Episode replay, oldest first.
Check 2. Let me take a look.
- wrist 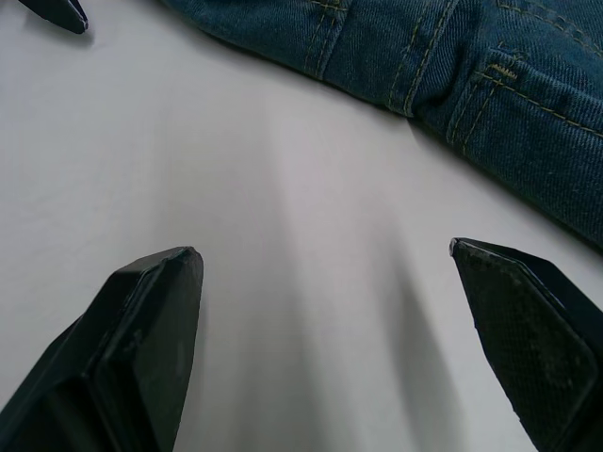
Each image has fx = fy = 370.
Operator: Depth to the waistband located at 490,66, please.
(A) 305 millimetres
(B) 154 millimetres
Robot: (B)
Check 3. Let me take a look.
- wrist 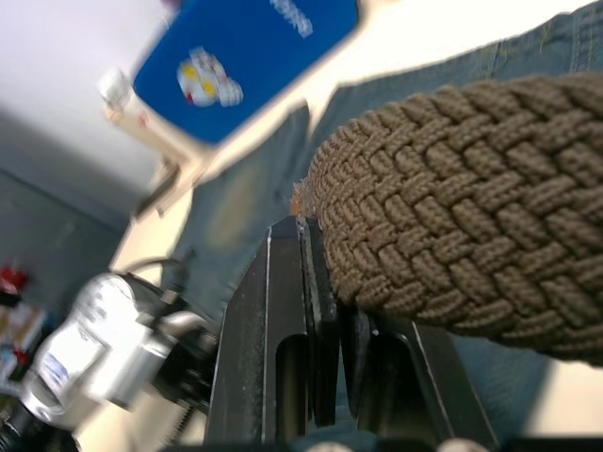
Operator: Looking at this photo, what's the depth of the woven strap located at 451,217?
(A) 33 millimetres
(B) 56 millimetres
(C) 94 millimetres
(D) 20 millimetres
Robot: (B)
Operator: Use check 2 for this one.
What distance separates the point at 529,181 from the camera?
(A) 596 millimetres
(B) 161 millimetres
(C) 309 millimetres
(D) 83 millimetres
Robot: (B)
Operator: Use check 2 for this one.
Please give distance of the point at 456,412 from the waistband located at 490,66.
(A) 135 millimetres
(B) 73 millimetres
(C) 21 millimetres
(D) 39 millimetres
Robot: (A)
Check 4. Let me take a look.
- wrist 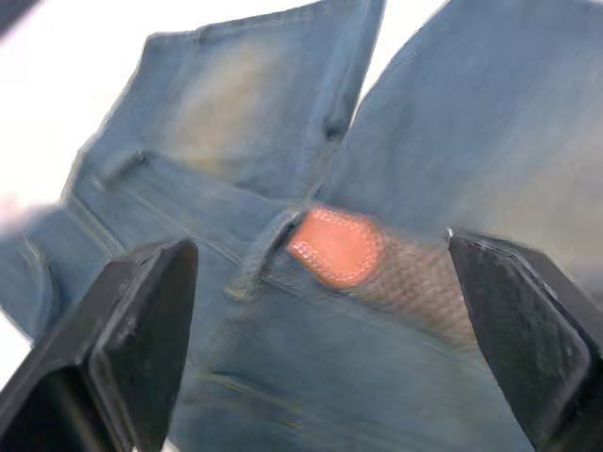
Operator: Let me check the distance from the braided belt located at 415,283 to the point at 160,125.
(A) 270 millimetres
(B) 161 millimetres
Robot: (A)
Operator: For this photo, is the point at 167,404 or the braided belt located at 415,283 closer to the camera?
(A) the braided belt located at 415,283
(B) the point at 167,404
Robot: (B)
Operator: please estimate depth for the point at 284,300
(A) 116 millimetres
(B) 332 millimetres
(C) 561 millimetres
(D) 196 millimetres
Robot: (D)
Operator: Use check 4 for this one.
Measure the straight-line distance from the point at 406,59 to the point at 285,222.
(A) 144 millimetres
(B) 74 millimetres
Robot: (A)
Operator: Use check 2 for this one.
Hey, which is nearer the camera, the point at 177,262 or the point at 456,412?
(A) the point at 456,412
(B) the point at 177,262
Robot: (B)
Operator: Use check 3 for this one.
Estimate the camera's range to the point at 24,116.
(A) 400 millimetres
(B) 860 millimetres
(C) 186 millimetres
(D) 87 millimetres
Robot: (B)
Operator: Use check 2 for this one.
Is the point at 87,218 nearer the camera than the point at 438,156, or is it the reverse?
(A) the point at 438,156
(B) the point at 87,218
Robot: (B)
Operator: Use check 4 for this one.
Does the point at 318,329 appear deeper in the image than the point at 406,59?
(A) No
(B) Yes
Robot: (A)
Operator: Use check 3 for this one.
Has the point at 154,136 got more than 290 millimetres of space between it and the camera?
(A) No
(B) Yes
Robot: (B)
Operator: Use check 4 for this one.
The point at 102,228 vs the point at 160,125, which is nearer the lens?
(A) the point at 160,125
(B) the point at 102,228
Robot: (B)
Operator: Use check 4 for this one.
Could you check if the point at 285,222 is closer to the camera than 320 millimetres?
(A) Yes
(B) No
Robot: (A)
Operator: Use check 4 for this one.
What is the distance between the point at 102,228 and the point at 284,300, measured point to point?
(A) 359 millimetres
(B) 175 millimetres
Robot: (B)
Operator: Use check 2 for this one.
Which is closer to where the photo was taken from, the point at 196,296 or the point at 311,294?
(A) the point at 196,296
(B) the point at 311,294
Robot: (A)
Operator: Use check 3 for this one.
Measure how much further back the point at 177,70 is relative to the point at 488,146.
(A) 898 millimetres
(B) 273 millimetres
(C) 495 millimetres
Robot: (C)
